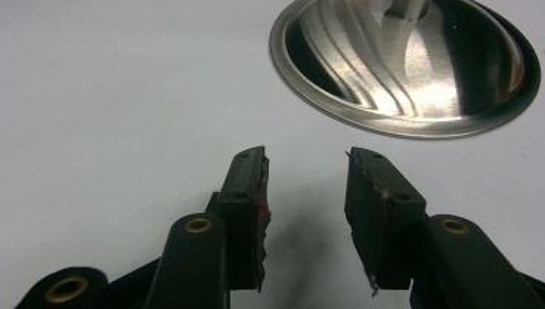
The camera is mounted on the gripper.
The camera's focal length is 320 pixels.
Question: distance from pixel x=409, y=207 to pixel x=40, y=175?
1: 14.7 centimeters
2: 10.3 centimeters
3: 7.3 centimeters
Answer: 1

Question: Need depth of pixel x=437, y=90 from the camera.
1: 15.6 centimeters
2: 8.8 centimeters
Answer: 1

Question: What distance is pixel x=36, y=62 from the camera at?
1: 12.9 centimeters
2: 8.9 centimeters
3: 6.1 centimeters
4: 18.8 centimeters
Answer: 4

